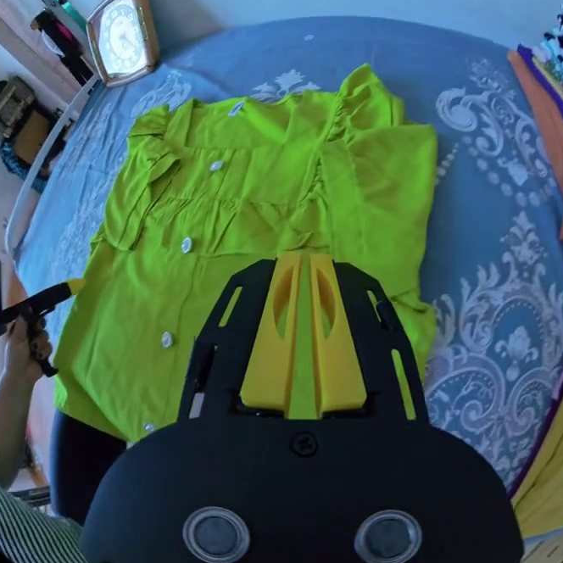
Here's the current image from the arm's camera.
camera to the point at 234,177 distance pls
Looks like 20.4 inches.
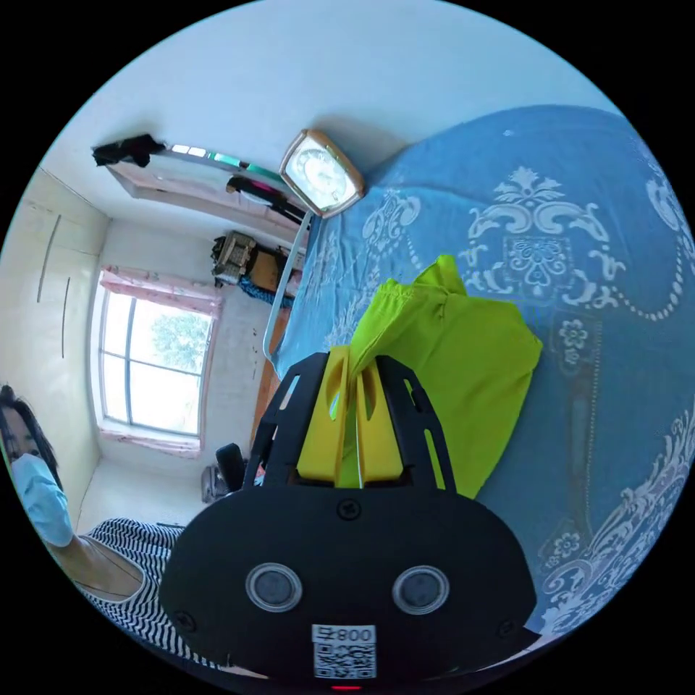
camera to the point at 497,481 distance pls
Looks like 11.6 inches.
